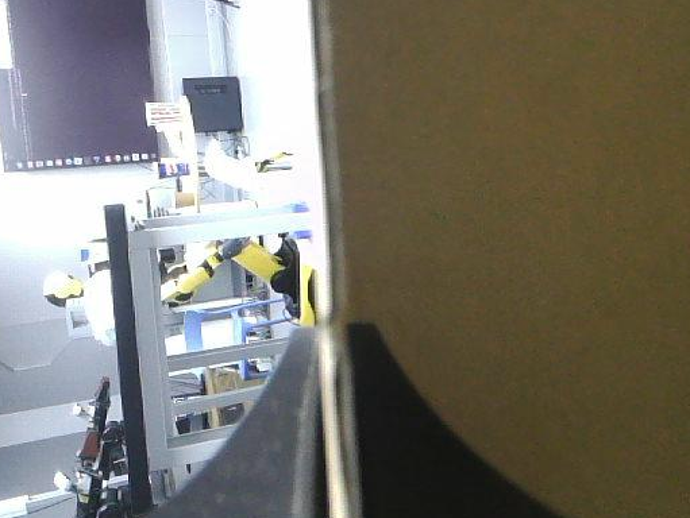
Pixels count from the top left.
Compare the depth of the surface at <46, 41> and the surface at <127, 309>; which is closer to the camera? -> surface at <127, 309>
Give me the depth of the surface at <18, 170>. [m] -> 4.38
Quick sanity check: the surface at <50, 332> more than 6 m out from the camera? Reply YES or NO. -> NO.
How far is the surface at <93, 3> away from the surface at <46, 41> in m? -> 0.40
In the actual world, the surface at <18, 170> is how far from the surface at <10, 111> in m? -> 0.39
